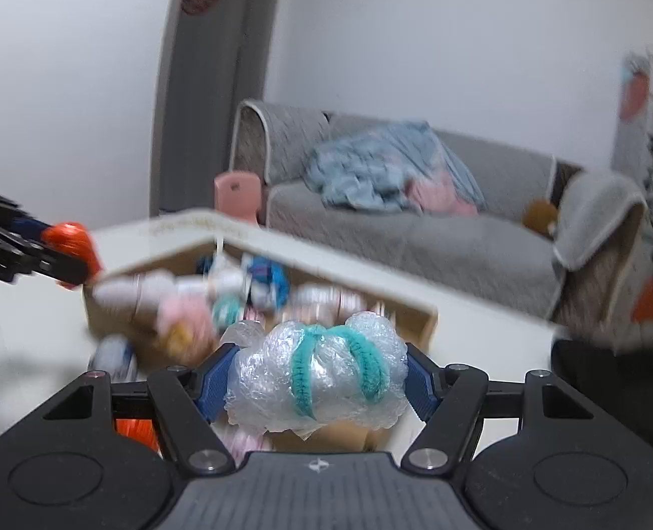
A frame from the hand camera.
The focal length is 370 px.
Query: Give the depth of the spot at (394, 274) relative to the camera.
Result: 62.6cm, roughly.
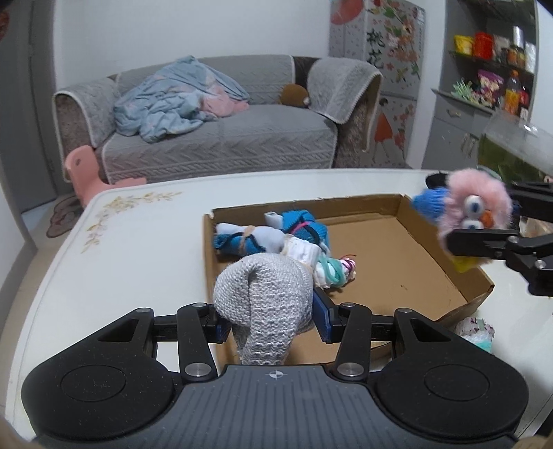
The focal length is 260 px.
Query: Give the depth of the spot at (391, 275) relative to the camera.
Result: 31.9cm, roughly.
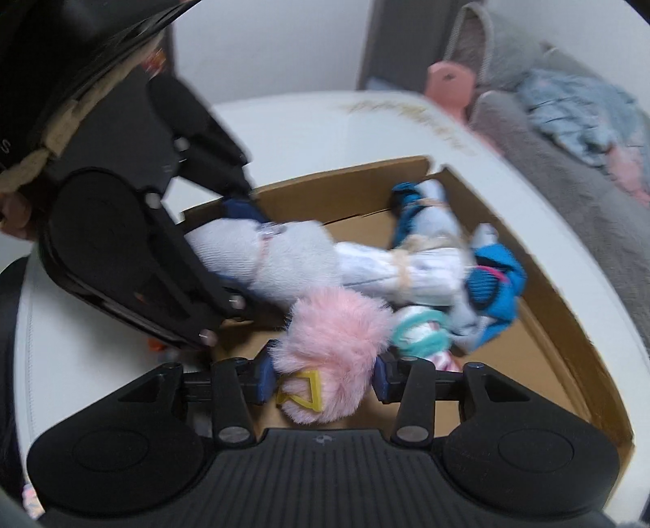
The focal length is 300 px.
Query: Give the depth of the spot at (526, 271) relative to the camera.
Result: 21.0cm, roughly.
